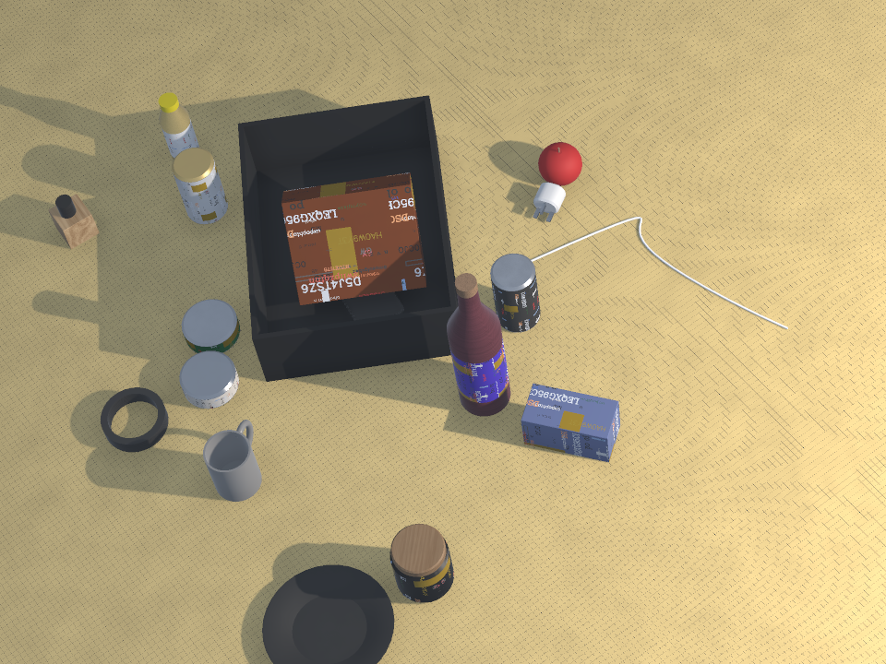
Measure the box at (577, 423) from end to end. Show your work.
Physical span ≈ 13.6 cm
Endpoints: (523, 412), (617, 432)
Span in pixels = √((617 - 523)² + (432 - 412)²) = 96 px
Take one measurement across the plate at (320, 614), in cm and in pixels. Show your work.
Physical span ≈ 18.0 cm
Endpoints: (265, 614), (393, 614)
Span in pixels = 393 - 265 = 128 px
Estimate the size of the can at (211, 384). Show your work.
Physical span ≈ 8.9 cm
Endpoints: (196, 354), (222, 405)
Span in pixels = √((222 - 196)² + (405 - 354)²) = 57 px
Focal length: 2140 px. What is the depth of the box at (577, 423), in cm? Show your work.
Depth = focal length × physical span / span in pixels = 2140 × 13.6 / 96 = 303.2 cm
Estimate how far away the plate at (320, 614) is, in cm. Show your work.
Depth = focal length × physical span / span in pixels = 2140 × 18.0 / 128 = 300.9 cm
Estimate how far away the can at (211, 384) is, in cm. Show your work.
Depth = focal length × physical span / span in pixels = 2140 × 8.9 / 57 = 334.1 cm
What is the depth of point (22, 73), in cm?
357.5
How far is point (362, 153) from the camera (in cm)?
340.0
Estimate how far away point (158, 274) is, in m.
3.328
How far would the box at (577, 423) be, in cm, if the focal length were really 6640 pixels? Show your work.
Depth = focal length × physical span / span in pixels = 6640 × 13.6 / 96 = 940.7 cm
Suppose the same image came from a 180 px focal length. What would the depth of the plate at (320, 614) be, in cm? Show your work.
Depth = focal length × physical span / span in pixels = 180 × 18.0 / 128 = 25.3 cm
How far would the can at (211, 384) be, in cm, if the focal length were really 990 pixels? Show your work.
Depth = focal length × physical span / span in pixels = 990 × 8.9 / 57 = 154.6 cm
